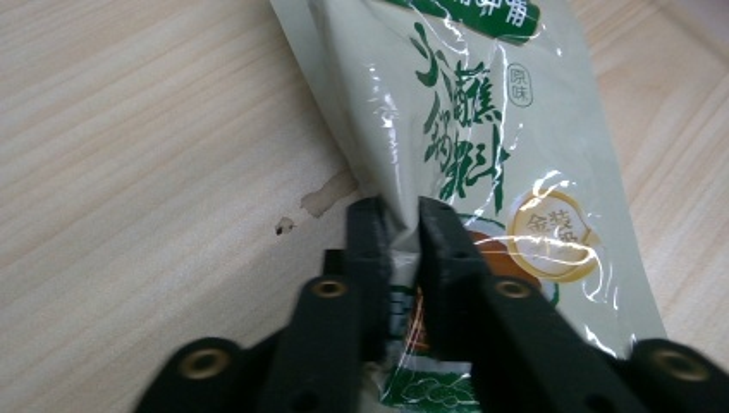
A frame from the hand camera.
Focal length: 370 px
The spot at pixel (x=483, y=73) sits 5.1 inches from the camera.
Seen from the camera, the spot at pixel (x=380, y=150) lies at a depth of 3.4 inches.
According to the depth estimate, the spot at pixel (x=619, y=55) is 5.8 inches from the camera.
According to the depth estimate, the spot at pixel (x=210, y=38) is 5.3 inches from the camera.
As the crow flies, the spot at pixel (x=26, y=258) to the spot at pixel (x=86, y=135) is 1.6 inches.
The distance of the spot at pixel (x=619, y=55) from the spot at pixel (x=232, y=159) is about 6.0 inches.
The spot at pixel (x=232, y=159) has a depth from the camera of 4.8 inches.
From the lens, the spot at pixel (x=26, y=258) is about 4.2 inches away.
